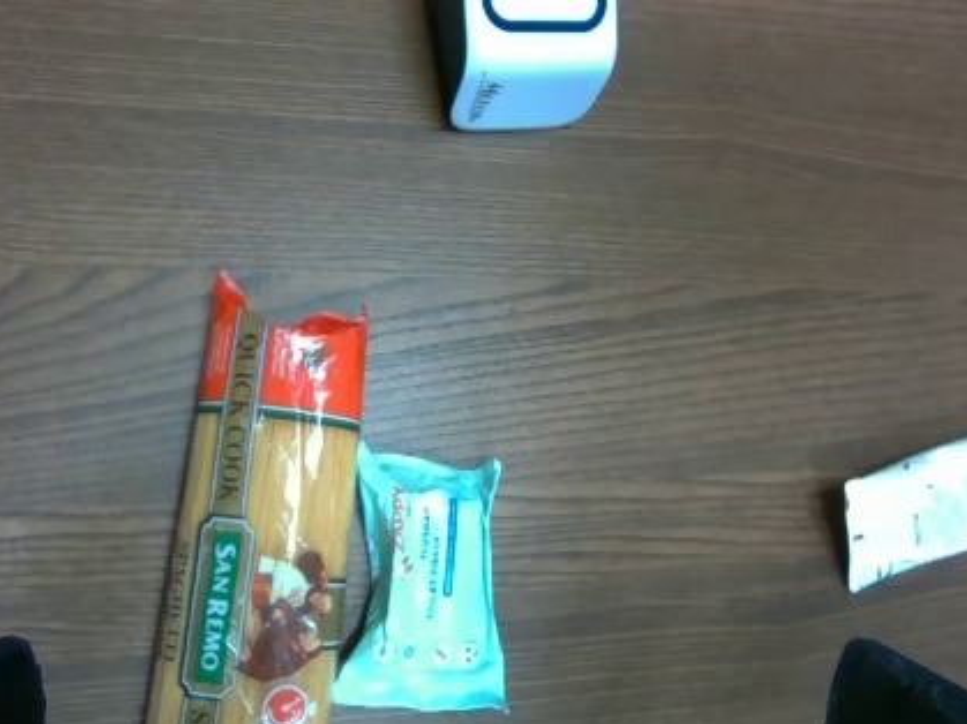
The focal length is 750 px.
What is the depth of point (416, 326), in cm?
41.9
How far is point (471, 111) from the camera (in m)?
0.427
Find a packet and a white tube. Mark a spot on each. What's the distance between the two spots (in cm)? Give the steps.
Packet: at (423, 665), depth ≈ 36.0 cm
White tube: at (935, 506), depth ≈ 45.6 cm
Difference in the image plane ≈ 32.1 cm
Depth difference = 45.6 - 36.0 = 9.6 cm
Total distance = √(difference in the image plane² + depth difference²) = √(32.1² + 9.6²) = 33.5 cm
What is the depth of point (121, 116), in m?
0.396
